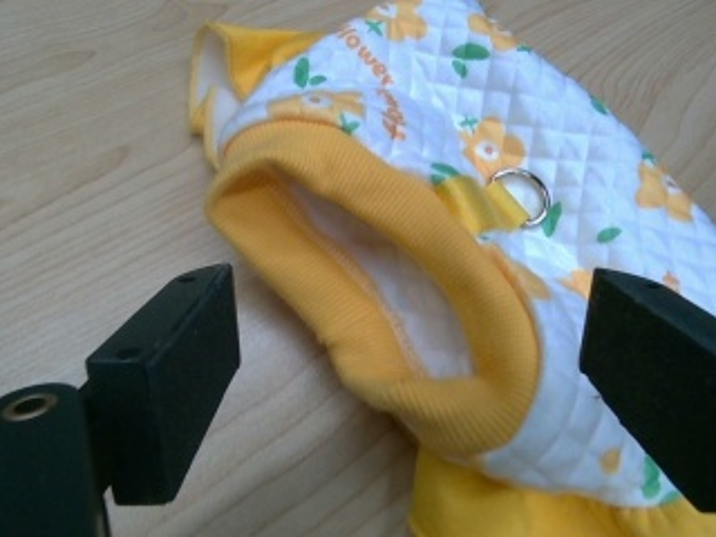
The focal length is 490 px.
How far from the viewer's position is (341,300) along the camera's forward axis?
0.480 ft

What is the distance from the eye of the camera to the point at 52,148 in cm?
18.3

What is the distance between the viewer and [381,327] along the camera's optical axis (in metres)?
0.142

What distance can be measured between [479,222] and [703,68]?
0.738 feet

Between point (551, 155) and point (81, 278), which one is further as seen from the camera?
point (551, 155)

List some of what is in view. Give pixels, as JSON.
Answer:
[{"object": "metal ring", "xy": [524, 193]}]

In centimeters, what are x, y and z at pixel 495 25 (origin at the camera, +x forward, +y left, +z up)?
(19.8, -5.7, 10.0)

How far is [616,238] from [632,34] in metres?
0.177

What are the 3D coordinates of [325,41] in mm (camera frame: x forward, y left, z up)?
(182, 12, 85)

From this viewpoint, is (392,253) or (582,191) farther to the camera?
(582,191)

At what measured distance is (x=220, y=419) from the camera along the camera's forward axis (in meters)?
0.144

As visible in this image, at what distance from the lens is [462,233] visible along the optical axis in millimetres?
134

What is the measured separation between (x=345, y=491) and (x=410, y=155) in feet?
0.334

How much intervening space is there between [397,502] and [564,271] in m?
0.094

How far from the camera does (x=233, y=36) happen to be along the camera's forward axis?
0.201 meters

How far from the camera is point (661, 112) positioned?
24.4 cm

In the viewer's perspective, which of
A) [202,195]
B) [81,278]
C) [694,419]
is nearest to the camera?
[694,419]

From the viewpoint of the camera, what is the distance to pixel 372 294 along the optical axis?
0.486 feet
